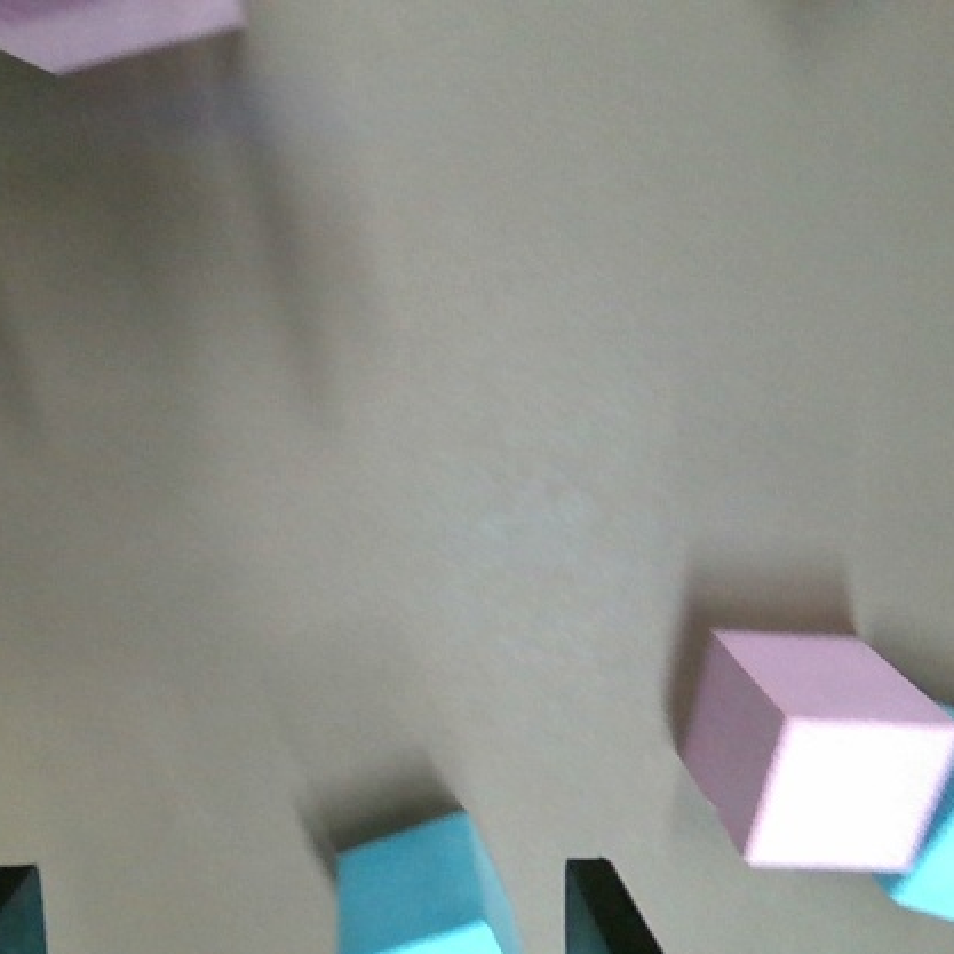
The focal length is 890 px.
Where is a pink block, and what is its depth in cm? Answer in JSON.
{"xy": [820, 753], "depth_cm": 28.8}
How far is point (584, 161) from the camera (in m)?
0.274
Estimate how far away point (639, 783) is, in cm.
36.6
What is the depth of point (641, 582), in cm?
33.0
